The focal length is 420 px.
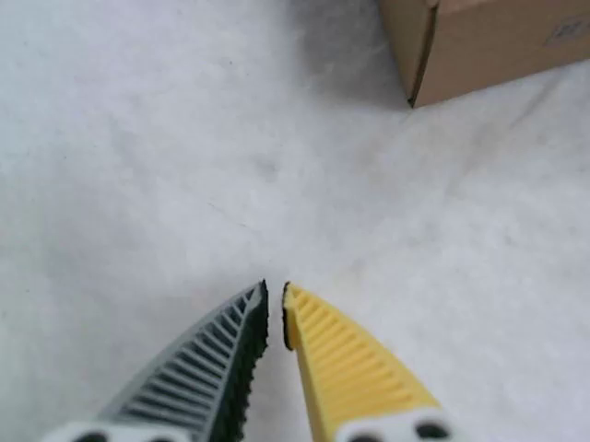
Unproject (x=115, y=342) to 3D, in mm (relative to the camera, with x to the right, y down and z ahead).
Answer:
(-64, 46, 153)

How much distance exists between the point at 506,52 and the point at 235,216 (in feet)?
0.337

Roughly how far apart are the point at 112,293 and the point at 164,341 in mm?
27

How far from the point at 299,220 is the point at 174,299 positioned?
0.176 feet

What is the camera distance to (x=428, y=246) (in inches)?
5.62

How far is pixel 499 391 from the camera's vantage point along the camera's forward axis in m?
0.135

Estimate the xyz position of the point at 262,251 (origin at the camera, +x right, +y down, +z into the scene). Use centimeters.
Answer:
(-1.0, 1.2, 15.0)

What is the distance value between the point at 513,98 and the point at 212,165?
109 mm

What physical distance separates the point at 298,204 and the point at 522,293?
0.080 metres

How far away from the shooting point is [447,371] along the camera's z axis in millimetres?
138

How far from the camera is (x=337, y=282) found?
0.145m

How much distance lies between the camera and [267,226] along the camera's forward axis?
0.494 ft

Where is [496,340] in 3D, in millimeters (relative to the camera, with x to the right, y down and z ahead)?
(68, 40, 137)

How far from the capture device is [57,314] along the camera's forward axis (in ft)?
0.515

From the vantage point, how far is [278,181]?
0.152 meters

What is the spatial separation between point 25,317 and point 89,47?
0.352 feet

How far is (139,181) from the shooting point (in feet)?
0.520

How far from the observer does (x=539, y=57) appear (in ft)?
0.445
